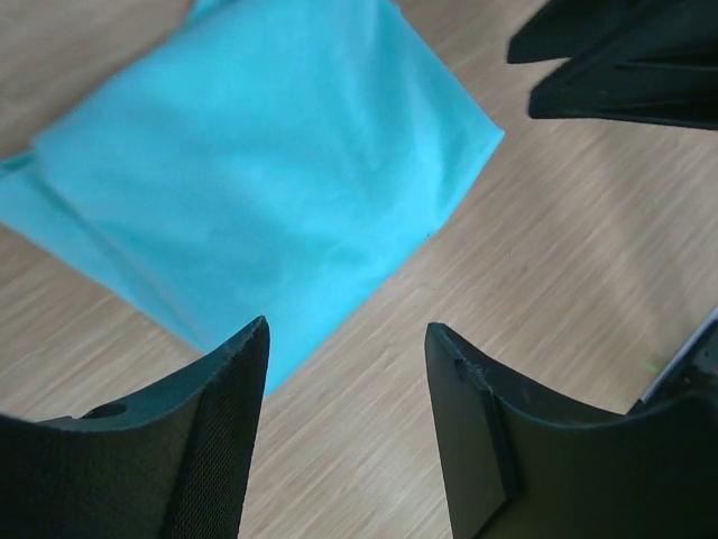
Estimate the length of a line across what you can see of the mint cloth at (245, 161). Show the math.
Actual size: about 16.5 cm
Edges: (143, 57), (372, 291)
Size in the image = sqrt((372 - 143)^2 + (291 - 57)^2) = 327 px
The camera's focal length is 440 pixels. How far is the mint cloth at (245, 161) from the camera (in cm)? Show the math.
Distance from the camera = focal length * actual size / size in the image = 440 * 16.5 / 327 = 22.2 cm
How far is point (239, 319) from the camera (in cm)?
22.3
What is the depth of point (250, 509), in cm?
30.0
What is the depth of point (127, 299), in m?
0.234
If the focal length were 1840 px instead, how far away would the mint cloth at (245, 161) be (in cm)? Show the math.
Distance from the camera = focal length * actual size / size in the image = 1840 * 16.5 / 327 = 92.8 cm
